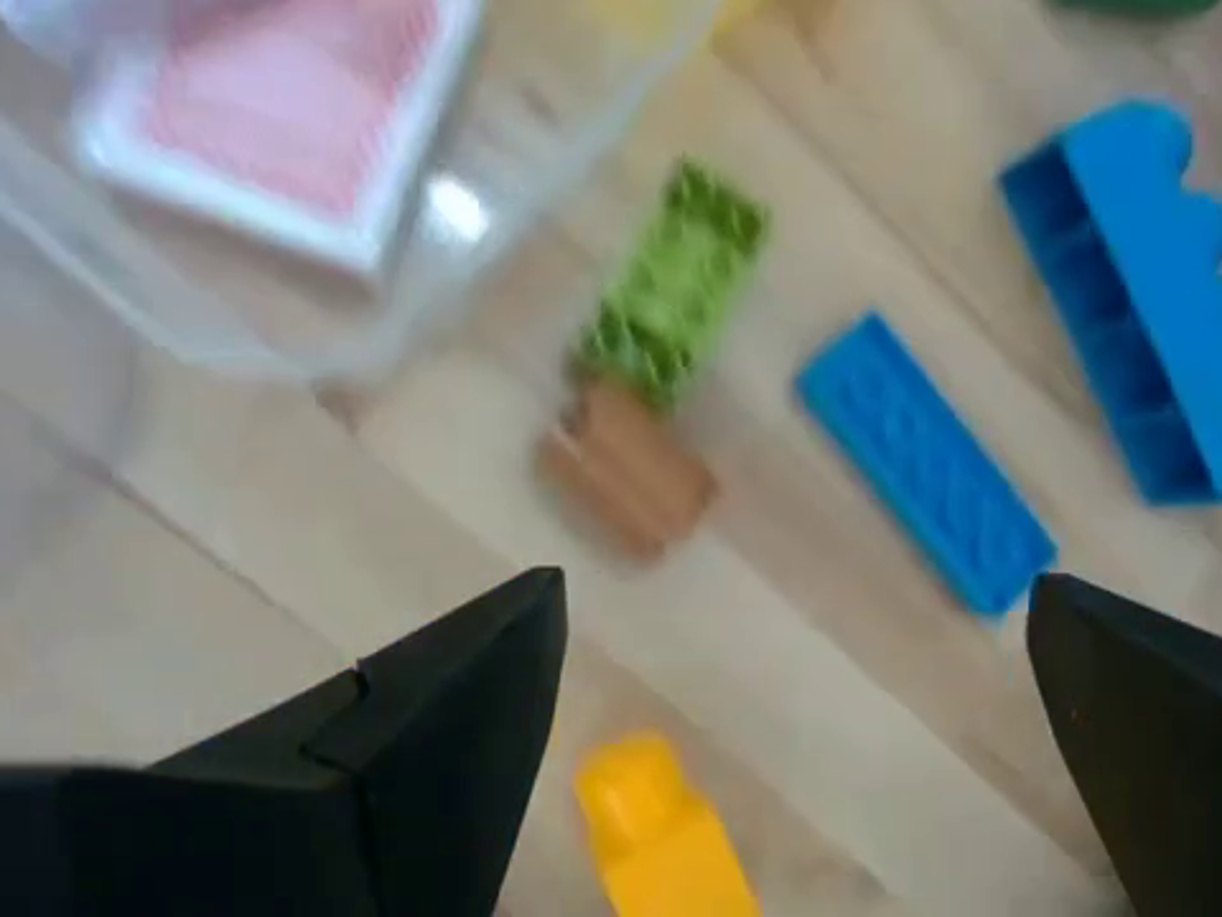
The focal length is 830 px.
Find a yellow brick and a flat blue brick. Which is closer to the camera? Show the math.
Yellow brick: pixel (660, 826), depth ≈ 20.2 cm
Flat blue brick: pixel (922, 462), depth ≈ 25.2 cm
Comparison: 20.2 < 25.2
Closer to the camera: yellow brick
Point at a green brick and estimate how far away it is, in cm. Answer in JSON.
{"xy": [668, 286], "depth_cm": 22.3}
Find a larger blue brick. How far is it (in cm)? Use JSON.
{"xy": [1154, 291], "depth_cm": 25.9}
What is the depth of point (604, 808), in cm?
20.3
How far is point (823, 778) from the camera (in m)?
0.246
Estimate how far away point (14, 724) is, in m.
0.188
